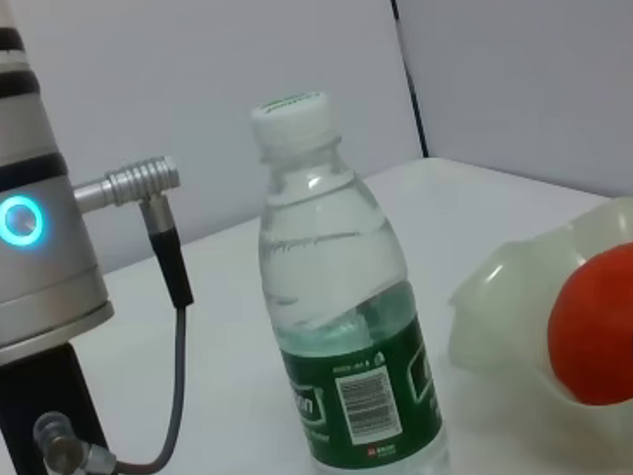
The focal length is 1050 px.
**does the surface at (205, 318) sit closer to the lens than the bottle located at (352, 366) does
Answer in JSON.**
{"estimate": false}

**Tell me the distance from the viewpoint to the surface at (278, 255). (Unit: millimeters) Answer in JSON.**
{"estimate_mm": 409}

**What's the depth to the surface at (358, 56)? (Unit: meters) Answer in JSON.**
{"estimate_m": 0.931}

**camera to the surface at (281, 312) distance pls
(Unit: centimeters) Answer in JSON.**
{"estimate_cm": 41.3}

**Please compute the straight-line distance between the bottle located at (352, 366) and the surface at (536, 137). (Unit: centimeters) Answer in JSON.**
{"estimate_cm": 44.7}

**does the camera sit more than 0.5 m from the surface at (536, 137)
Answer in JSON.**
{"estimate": true}

